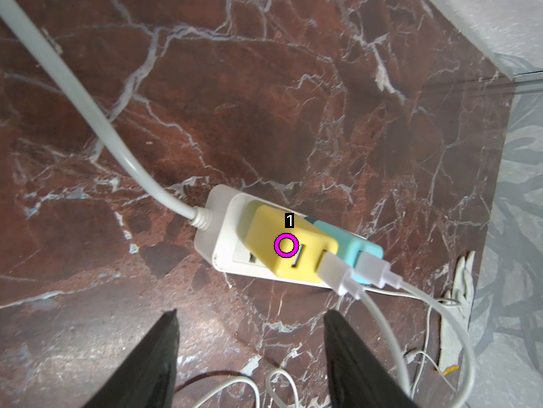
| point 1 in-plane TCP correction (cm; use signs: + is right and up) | (+2, +0) |
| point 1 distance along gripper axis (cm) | 4 |
